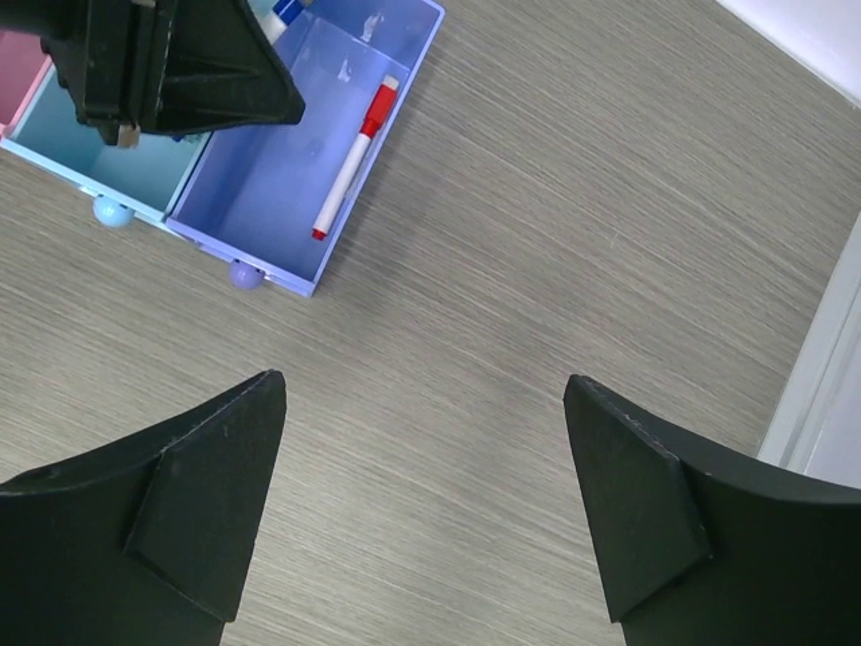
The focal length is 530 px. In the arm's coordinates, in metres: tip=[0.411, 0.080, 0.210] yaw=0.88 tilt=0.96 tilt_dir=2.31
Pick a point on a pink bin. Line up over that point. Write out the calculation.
Pink bin: at (24, 63)
Going straight down, the gripper lands at: (366, 369)
Error right in the picture ≈ -0.198 m
Error up in the picture ≈ 0.171 m
Picture right, in the arm's axes = (cos(yaw), sin(yaw)) = (cos(0.88), sin(0.88)) = (0.637, 0.771)
Picture up, in the arm's axes = (-sin(yaw), cos(yaw)) = (-0.771, 0.637)
Move = error right · picture right + error up · picture up = -0.198 · (0.637, 0.771) + 0.171 · (-0.771, 0.637) = (-0.258, -0.044) m
Goal = tip + move = (0.411, 0.080) + (-0.258, -0.044) = (0.153, 0.036) m
Distance to move = √((-0.258)² + (-0.044)²) = 0.262 m
Lined up before moving (within 0.02 m)? 0.262 ≥ 0.02, so no
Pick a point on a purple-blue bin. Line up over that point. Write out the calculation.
Purple-blue bin: at (261, 181)
Going straight down, the gripper lands at: (366, 369)
Error right in the picture ≈ -0.067 m
Error up in the picture ≈ 0.114 m
Picture right, in the arm's axes = (cos(yaw), sin(yaw)) = (cos(0.88), sin(0.88)) = (0.637, 0.771)
Picture up, in the arm's axes = (-sin(yaw), cos(yaw)) = (-0.771, 0.637)
Move = error right · picture right + error up · picture up = -0.067 · (0.637, 0.771) + 0.114 · (-0.771, 0.637) = (-0.131, 0.021) m
Goal = tip + move = (0.411, 0.080) + (-0.131, 0.021) = (0.280, 0.101) m
Distance to move = √((-0.131)² + 0.021²) = 0.133 m
Lined up before moving (within 0.02 m)? 0.133 ≥ 0.02, so no
